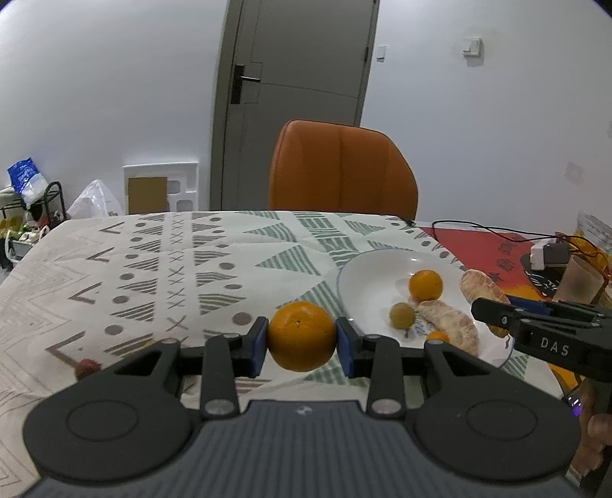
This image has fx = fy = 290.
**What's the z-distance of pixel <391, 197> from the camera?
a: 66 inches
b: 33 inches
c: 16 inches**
b

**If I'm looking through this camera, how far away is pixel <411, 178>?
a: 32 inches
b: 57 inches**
a

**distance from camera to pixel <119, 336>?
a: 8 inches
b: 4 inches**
a

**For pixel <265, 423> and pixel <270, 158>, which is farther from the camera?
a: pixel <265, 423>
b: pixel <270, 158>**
b

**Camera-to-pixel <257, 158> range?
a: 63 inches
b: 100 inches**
a

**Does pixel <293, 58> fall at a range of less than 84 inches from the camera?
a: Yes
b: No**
a

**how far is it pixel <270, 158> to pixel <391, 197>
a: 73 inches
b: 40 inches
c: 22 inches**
b

